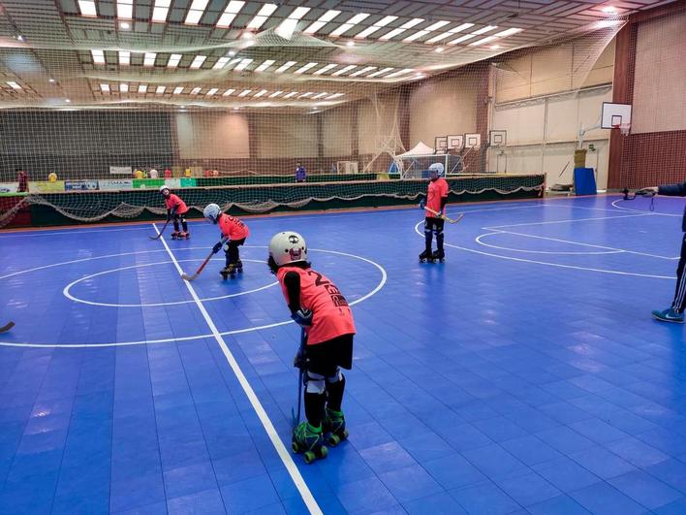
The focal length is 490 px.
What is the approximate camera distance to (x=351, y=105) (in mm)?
38219

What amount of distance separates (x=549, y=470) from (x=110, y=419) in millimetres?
3561

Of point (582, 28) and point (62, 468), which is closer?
point (62, 468)

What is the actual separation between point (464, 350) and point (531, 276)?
396 centimetres

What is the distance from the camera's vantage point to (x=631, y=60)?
2414 centimetres

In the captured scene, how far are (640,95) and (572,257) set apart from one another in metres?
18.6

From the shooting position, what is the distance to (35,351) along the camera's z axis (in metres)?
5.83

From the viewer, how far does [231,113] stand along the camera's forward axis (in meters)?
39.3

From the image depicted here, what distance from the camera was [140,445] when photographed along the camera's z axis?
150 inches

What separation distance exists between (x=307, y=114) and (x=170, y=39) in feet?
60.9

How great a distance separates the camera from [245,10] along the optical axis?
19172mm

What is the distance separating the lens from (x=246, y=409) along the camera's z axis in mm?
4344

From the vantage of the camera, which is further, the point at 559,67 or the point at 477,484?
the point at 559,67

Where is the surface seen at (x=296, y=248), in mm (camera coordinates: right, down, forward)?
(-345, -64, 3570)

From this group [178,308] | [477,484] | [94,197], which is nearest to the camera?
[477,484]

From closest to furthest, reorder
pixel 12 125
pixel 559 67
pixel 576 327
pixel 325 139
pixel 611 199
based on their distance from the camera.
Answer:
pixel 576 327 → pixel 611 199 → pixel 559 67 → pixel 12 125 → pixel 325 139

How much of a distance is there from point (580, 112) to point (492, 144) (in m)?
5.52

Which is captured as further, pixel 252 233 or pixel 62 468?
pixel 252 233

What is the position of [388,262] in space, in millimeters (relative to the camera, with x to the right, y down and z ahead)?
(969, 104, 10469)

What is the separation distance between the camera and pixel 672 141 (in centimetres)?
2317

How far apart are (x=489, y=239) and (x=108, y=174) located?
33.6 meters

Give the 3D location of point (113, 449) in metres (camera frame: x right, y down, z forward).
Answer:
(-1.77, 1.48, 3.77)

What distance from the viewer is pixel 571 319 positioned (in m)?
6.55
